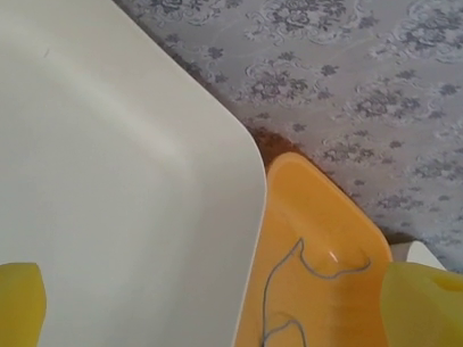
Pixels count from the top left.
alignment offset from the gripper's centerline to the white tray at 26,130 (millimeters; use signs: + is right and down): -126, 65
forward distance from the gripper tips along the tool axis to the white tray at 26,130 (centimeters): 20
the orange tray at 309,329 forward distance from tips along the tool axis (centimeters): 26
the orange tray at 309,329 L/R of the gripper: right
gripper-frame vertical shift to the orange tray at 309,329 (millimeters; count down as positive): 332
